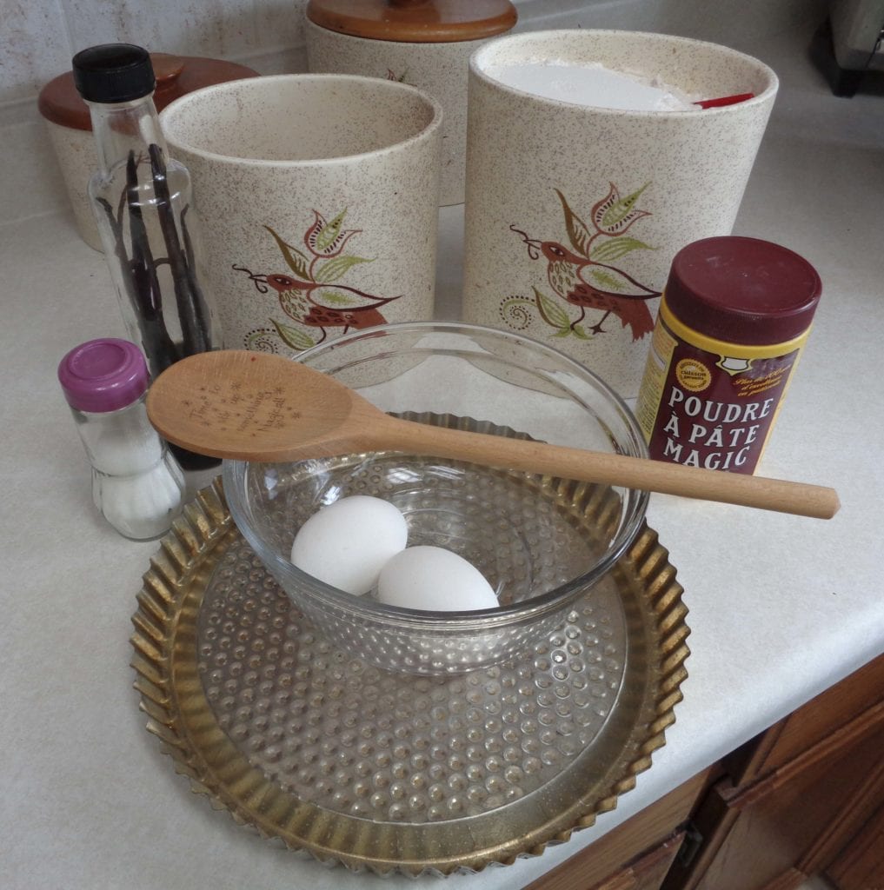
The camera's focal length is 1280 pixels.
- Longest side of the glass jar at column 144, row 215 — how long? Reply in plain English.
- Physically, the glass jar at column 144, row 215 is about 21.2 centimeters in length.
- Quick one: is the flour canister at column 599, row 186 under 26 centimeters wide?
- yes
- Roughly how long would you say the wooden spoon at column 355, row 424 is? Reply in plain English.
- The length of the wooden spoon at column 355, row 424 is about 32.7 centimeters.
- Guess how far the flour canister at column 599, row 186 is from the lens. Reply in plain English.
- The distance between the lens and the flour canister at column 599, row 186 is 64.7 centimeters.
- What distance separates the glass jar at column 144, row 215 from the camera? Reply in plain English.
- The glass jar at column 144, row 215 has a depth from the camera of 62.6 centimeters.
